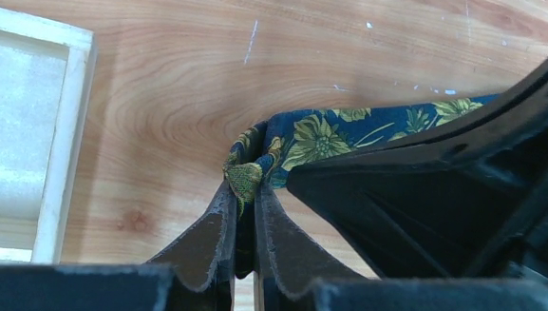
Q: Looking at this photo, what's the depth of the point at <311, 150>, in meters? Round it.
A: 0.21
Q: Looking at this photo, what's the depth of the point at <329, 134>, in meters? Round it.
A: 0.21
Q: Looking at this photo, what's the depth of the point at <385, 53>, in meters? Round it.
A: 0.24
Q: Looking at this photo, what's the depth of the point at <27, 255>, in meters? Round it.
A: 0.14
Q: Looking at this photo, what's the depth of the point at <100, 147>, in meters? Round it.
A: 0.18
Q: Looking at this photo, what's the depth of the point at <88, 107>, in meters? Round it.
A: 0.18
